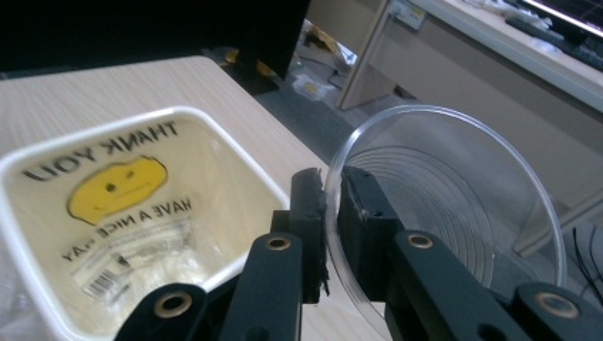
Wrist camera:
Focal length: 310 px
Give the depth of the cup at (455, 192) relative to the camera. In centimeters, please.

~17.5 centimeters.

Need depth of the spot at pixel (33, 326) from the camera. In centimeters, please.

~26.3 centimeters.

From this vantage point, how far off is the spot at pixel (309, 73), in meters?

~1.965 meters.

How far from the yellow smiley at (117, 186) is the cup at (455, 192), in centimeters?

~27.5 centimeters.

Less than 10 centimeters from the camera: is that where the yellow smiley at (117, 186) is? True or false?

False.

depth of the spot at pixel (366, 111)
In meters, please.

~1.854 meters.

